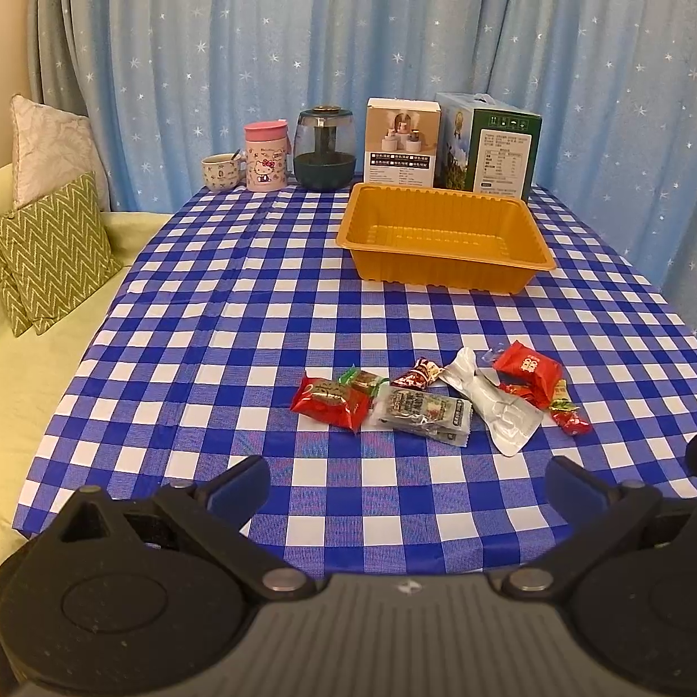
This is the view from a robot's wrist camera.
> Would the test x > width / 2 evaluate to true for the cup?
No.
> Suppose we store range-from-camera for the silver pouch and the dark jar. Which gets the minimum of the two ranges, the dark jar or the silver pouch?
The silver pouch.
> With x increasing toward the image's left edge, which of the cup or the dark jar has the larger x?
The cup.
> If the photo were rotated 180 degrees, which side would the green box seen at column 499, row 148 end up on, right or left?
Left.
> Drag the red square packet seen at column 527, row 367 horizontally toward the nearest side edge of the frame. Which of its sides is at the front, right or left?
Right.
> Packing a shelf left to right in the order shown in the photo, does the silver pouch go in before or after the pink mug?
After.
